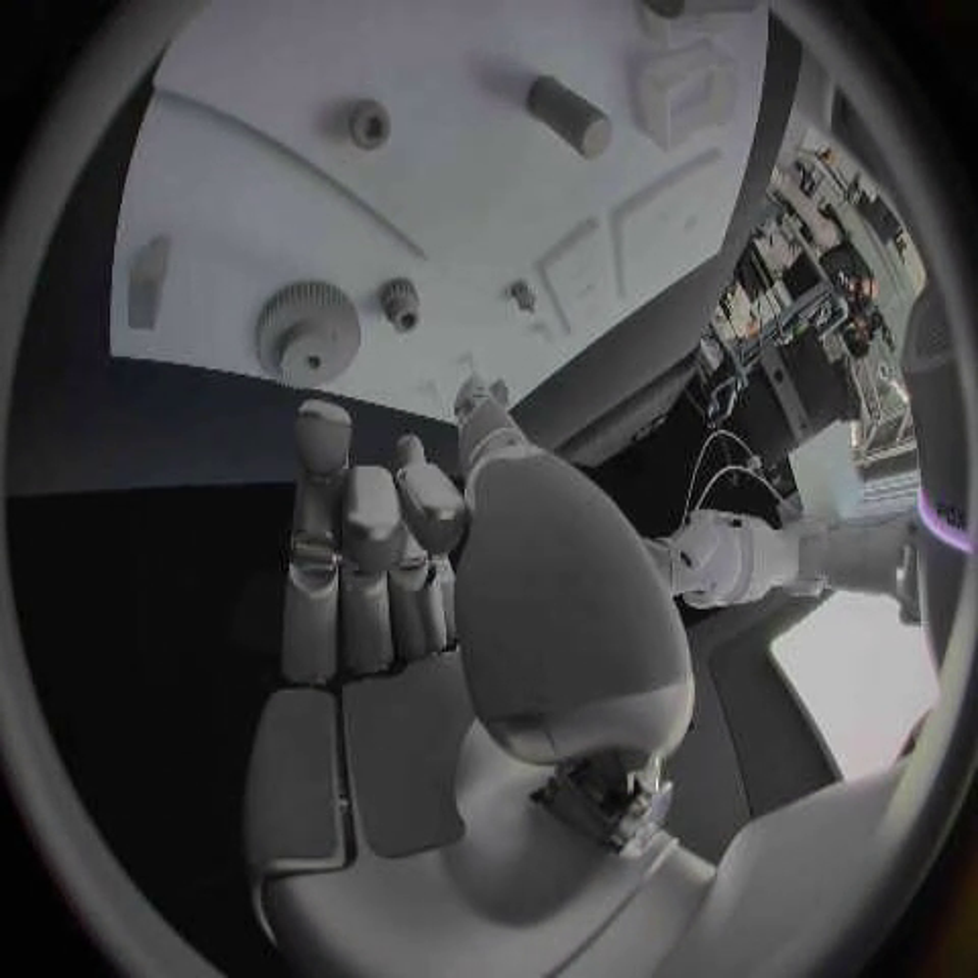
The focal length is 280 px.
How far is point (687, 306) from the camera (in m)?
0.325
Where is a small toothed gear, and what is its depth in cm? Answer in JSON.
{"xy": [306, 331], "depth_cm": 11.2}
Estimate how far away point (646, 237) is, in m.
0.171
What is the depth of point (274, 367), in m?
0.122
